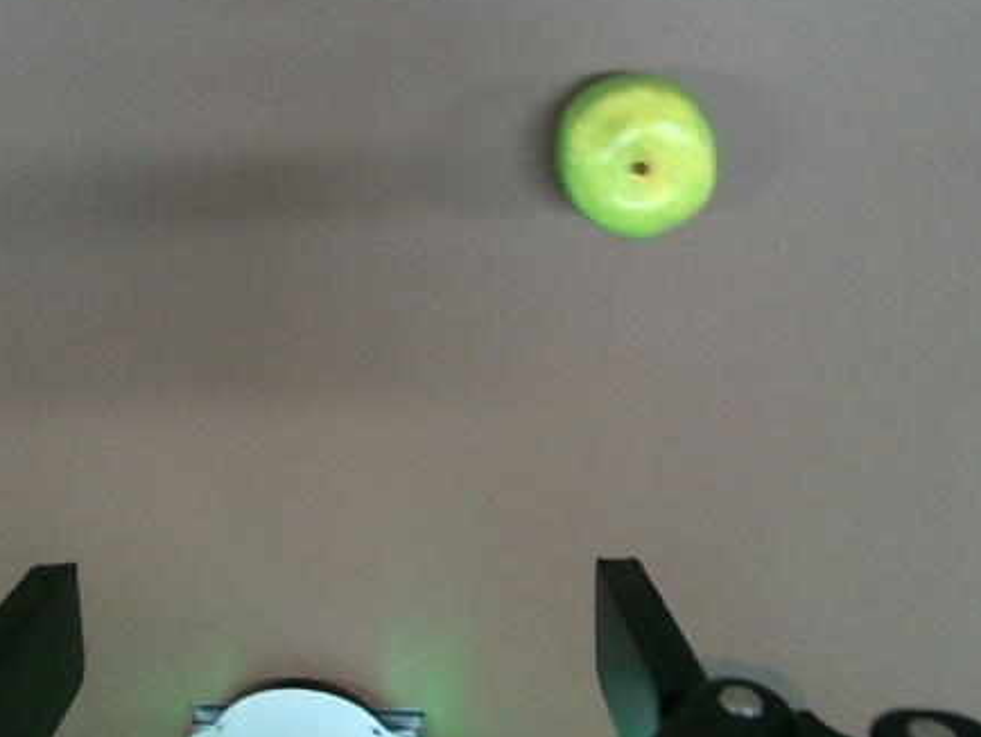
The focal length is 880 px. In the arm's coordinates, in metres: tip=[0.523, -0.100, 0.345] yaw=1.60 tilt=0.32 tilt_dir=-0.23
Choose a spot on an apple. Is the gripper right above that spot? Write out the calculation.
Apple: at (634, 141)
Going straight down, the gripper lands at: (421, 107)
Offset right in the picture ≈ 0.106 m
Offset up in the picture ≈ -0.001 m
Picture right, in the arm's axes = (cos(yaw), sin(yaw)) = (cos(1.60), sin(1.60)) = (-0.029, 1.000)
Picture up, in the arm's axes = (-sin(yaw), cos(yaw)) = (-1.000, -0.029)
Move = offset right × picture right + offset up × picture up = 0.106 × (-0.029, 1.000) + (-0.001) × (-1.000, -0.029) = (-0.002, 0.106) m
Goal = tip + move = (0.523, -0.100) + (-0.002, 0.106) = (0.521, 0.006) m
Distance to move = √((-0.002)² + 0.106²) = 0.106 m
Lined up (within 0.02 m)? 0.106 ≥ 0.02, so no
